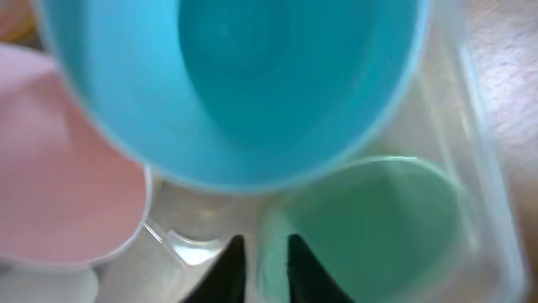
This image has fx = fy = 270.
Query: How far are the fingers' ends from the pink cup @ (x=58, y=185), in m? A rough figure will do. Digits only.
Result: 0.08
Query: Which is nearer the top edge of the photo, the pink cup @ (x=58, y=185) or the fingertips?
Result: the pink cup @ (x=58, y=185)
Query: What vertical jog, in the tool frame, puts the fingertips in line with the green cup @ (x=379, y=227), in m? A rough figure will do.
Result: down 0.06
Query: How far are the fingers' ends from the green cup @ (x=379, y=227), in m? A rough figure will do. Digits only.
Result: 0.13
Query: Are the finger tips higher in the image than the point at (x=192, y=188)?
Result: no
